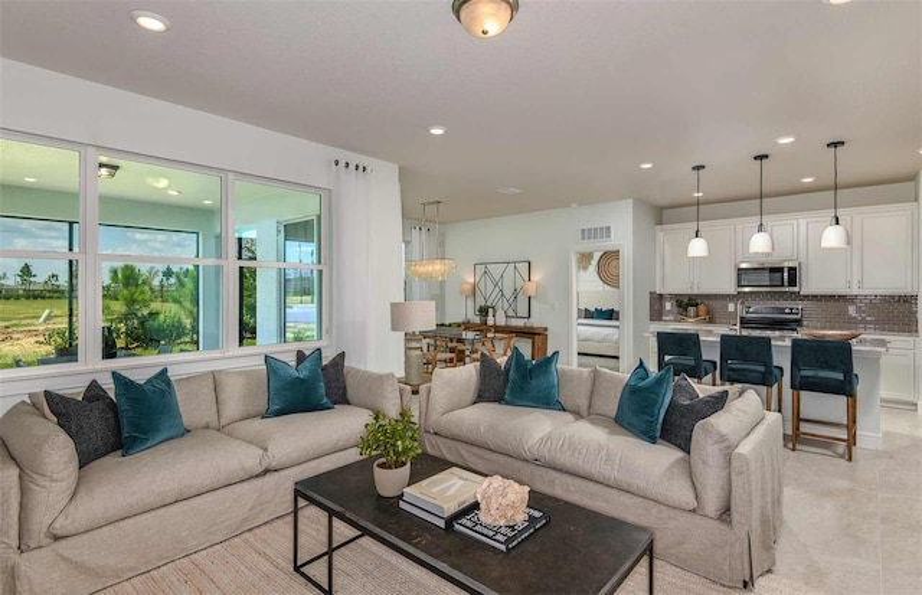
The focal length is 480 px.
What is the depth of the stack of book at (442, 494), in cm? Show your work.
Edges: (398, 505), (485, 477)
Real span ≈ 39.5 cm
Apparent span = √((485 - 398)² + (505 - 477)²) = 91 px
Depth = focal length × real span / apparent span = 480 × 39.5 / 91 = 208.4 cm
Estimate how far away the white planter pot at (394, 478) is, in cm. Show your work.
Edges: (384, 458), (384, 497)
Real span ≈ 17.9 cm
Apparent span = 497 - 458 = 39 px
Depth = focal length × real span / apparent span = 480 × 17.9 / 39 = 220.3 cm
